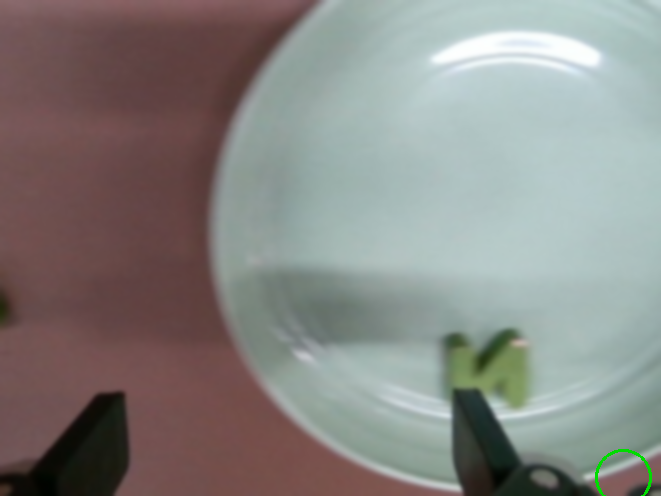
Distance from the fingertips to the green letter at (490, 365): 0.09m.
